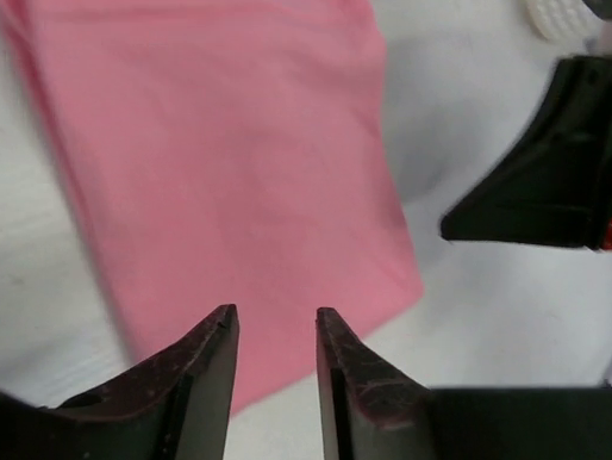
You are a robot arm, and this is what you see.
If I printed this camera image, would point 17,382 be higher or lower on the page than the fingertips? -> lower
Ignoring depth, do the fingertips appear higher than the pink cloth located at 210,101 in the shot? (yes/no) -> no
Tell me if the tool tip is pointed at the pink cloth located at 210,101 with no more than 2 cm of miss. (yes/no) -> no
